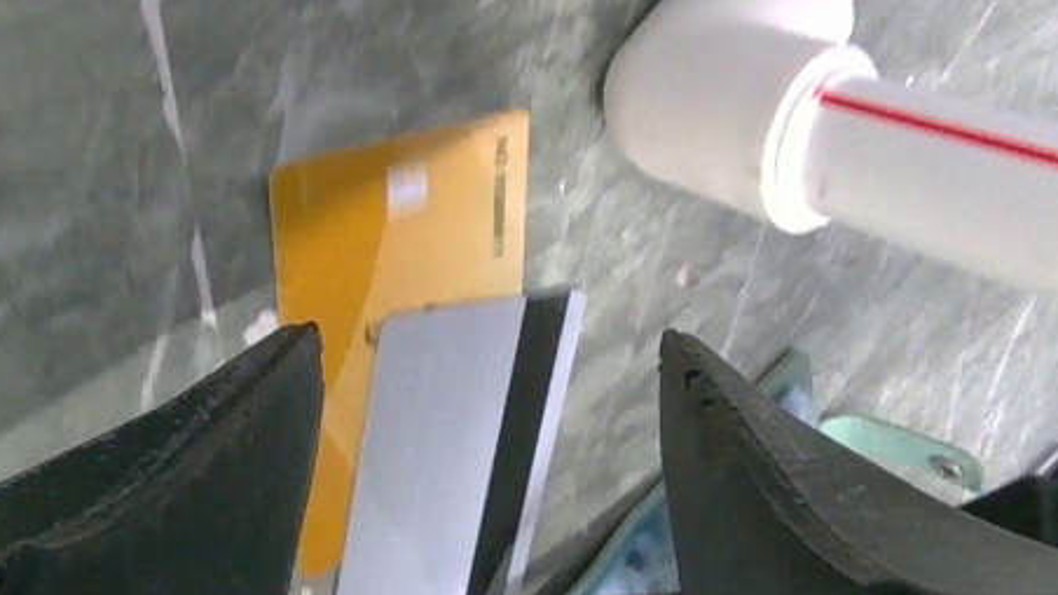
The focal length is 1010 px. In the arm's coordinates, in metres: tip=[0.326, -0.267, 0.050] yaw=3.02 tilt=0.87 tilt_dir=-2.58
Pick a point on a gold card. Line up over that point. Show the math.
Gold card: at (396, 211)
Where the gripper would land: (347, 268)
Error right in the picture ≈ 0.010 m
Error up in the picture ≈ 0.008 m
Picture right, in the arm's axes = (cos(yaw), sin(yaw)) = (cos(3.02), sin(3.02)) = (-0.993, 0.121)
Picture up, in the arm's axes = (-sin(yaw), cos(yaw)) = (-0.121, -0.993)
Move = error right × picture right + error up × picture up = 0.010 × (-0.993, 0.121) + 0.008 × (-0.121, -0.993) = (-0.011, -0.007) m
Goal = tip + move = (0.326, -0.267) + (-0.011, -0.007) = (0.315, -0.274) m
Distance to move = √((-0.011)² + (-0.007)²) = 0.013 m
Lined up before moving (within 0.02 m)? 0.013 < 0.02, so yes
